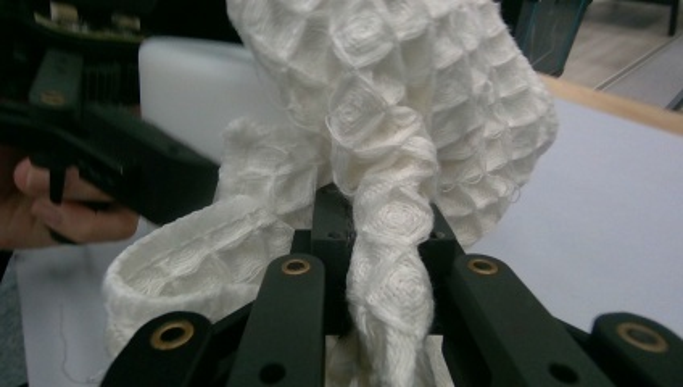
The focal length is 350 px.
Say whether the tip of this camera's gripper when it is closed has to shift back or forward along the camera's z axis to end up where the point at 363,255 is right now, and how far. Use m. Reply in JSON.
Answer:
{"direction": "back", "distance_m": 0.035}

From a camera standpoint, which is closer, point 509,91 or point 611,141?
point 509,91

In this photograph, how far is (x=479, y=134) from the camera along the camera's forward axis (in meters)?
0.11

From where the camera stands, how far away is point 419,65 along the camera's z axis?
87 millimetres

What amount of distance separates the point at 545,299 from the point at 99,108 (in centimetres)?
23.4

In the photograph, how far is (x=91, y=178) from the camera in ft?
0.31

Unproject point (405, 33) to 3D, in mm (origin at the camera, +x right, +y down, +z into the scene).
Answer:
(15, -38, 83)

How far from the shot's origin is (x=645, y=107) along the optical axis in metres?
0.40

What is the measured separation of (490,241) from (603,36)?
9.832 ft

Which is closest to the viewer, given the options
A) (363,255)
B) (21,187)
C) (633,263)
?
(363,255)

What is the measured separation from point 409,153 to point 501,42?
0.06 m

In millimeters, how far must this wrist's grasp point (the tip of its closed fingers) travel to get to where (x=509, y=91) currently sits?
66

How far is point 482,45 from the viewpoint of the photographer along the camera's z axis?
0.342 ft

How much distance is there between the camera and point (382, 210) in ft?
0.26

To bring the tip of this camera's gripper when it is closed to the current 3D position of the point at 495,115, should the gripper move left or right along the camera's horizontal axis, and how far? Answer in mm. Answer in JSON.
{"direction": "right", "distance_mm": 44}

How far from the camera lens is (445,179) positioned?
0.373ft

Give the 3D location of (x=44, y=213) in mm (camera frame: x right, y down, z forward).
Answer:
(-134, 9, 158)

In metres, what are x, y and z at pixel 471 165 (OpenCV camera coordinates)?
(0.043, -0.009, 0.115)

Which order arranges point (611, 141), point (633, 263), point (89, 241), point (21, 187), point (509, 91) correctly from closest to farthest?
1. point (509, 91)
2. point (21, 187)
3. point (89, 241)
4. point (633, 263)
5. point (611, 141)

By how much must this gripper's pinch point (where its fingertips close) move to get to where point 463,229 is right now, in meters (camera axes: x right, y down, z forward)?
(0.036, 0.007, 0.016)

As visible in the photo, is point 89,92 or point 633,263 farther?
point 633,263

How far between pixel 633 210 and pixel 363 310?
0.924 feet

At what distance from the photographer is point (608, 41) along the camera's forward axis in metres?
2.35

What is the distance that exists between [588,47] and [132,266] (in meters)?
2.92

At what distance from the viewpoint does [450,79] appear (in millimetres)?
93

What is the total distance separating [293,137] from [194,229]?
3.7 cm

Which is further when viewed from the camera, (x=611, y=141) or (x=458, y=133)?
(x=611, y=141)
